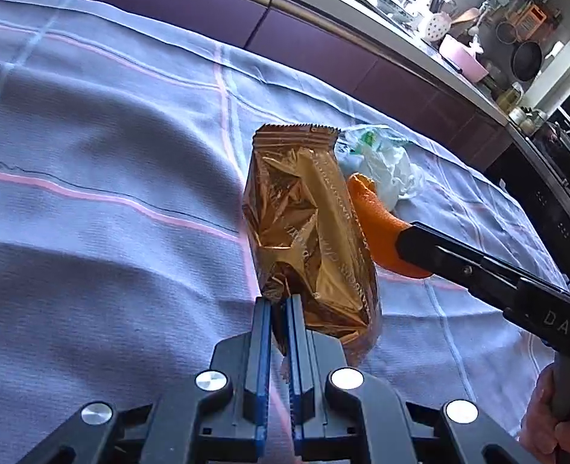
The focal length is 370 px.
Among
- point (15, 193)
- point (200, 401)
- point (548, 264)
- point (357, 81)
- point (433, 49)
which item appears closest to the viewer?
point (200, 401)

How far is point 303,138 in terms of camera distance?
0.140m

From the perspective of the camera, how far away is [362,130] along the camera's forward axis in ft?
1.059

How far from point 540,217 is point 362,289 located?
1.689 meters

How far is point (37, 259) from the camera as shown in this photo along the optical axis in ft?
0.414

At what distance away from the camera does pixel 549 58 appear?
1.624 m

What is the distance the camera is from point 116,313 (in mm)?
137

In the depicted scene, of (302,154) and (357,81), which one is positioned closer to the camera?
(302,154)

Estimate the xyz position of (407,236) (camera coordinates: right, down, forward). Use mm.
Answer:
(59, 3, 173)

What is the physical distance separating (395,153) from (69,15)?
13.00 inches

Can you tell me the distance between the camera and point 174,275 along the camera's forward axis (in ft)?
0.551

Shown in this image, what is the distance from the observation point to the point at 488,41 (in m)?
1.657

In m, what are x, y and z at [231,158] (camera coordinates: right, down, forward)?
(-0.036, -0.049, 0.245)

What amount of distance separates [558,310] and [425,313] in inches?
6.21

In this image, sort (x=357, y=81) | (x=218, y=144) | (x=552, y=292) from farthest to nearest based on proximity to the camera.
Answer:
(x=357, y=81) → (x=218, y=144) → (x=552, y=292)

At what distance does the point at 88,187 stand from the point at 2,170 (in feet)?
0.156

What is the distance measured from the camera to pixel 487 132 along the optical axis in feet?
4.749

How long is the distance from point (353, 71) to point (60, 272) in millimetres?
822

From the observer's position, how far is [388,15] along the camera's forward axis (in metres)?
1.197

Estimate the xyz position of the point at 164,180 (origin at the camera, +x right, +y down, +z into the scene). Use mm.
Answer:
(-68, -29, 202)

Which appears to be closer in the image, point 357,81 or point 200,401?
point 200,401

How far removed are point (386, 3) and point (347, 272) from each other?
4.552 ft
